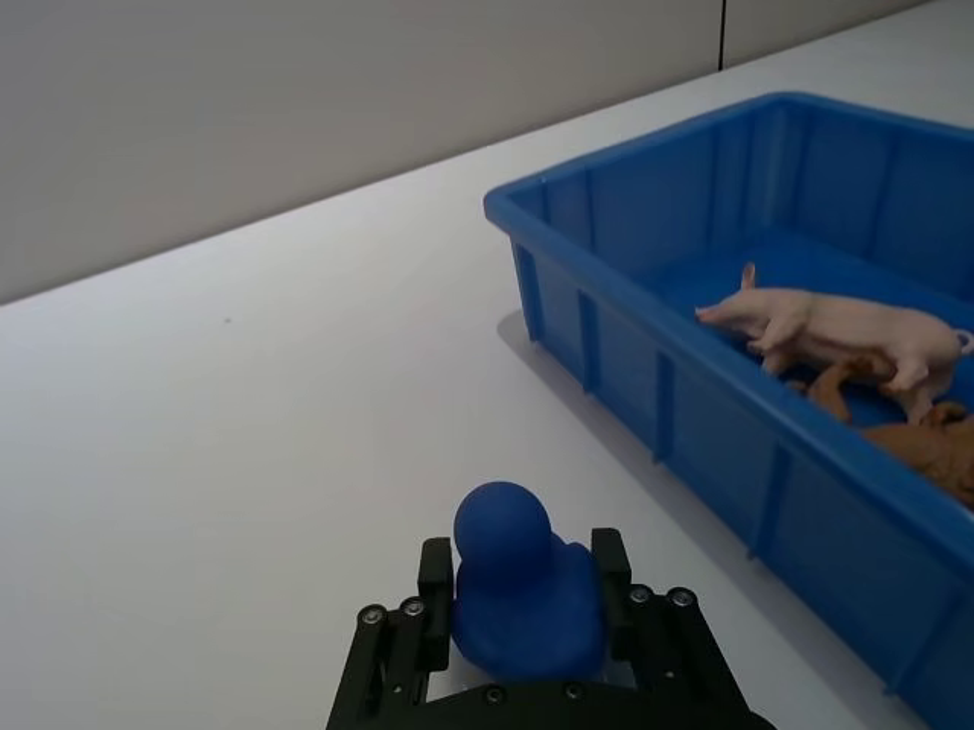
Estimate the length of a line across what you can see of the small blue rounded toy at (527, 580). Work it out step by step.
Actual span ≈ 3.9 cm
Opposite edges: (455, 580), (600, 580)
Apparent span = 600 − 455 = 145 px
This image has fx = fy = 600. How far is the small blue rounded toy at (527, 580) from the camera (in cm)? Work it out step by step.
Depth = focal length × actual span / apparent span = 600 × 3.9 / 145 = 16.1 cm
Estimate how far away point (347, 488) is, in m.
0.223
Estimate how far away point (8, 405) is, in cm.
28.7
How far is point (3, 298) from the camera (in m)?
0.400
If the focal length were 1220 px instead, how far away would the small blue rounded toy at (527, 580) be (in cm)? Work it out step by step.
Depth = focal length × actual span / apparent span = 1220 × 3.9 / 145 = 32.8 cm
